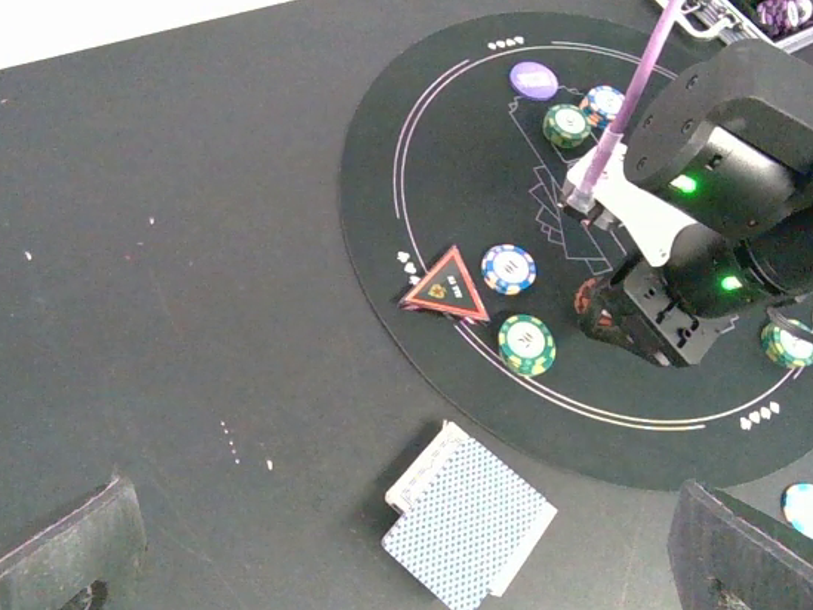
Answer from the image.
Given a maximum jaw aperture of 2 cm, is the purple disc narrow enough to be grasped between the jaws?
no
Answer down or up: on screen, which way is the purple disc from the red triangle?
up
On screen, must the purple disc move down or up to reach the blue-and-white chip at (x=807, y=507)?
down
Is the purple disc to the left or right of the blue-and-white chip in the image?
left
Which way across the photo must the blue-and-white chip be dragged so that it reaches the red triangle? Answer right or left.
left
